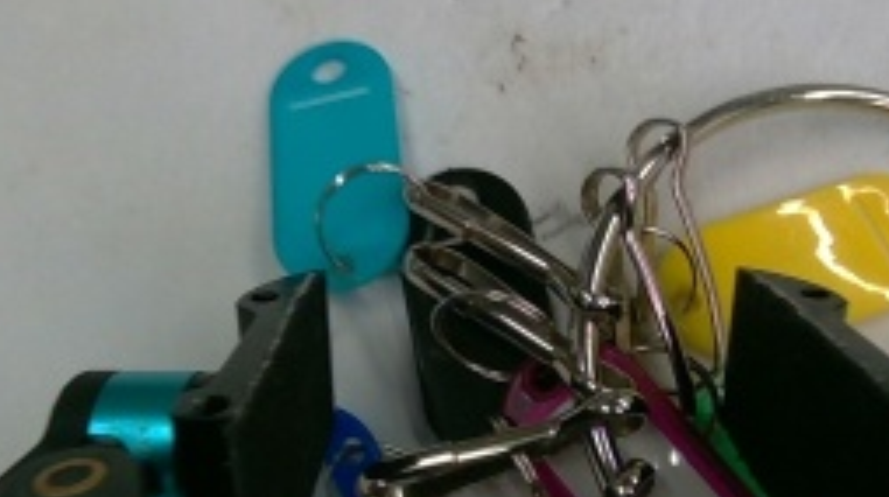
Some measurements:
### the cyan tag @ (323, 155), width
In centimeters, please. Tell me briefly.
The cyan tag @ (323, 155): about 2.1 cm.

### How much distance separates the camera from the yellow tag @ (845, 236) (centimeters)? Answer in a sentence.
The yellow tag @ (845, 236) sits about 11.7 cm away.

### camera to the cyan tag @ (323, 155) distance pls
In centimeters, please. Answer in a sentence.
The cyan tag @ (323, 155) sits about 12.4 cm away.

